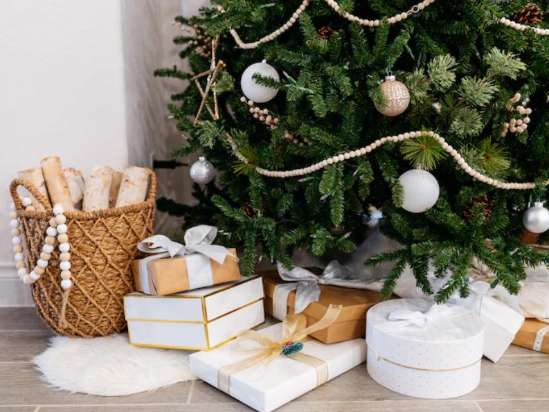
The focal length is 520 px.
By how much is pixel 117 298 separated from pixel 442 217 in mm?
767

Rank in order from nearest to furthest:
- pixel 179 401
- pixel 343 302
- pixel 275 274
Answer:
pixel 179 401 → pixel 343 302 → pixel 275 274

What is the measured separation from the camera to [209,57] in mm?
1451

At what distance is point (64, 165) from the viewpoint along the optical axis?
1.48 metres

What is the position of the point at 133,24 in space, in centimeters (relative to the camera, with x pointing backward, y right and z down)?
(-157, -42, -55)

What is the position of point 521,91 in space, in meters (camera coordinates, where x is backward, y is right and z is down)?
(-1.09, 0.53, -0.24)

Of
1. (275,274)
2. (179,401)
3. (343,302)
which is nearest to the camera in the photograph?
(179,401)

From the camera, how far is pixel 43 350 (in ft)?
4.03

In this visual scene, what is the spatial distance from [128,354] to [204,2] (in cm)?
135

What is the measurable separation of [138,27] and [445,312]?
1226 millimetres

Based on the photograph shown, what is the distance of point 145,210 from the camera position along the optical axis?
4.17 feet

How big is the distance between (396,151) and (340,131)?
132 mm

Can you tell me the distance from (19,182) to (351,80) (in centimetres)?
77

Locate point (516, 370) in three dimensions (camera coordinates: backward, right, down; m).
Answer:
(-1.08, 0.51, 0.34)

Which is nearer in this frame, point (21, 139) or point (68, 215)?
point (68, 215)

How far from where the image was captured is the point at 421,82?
1.06 m

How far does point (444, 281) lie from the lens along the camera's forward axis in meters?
1.21

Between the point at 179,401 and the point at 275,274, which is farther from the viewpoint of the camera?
the point at 275,274

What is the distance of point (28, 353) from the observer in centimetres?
122

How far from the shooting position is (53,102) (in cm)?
145

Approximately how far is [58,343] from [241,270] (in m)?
0.46

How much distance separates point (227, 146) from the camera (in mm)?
1334

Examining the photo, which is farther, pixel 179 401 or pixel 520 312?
pixel 520 312
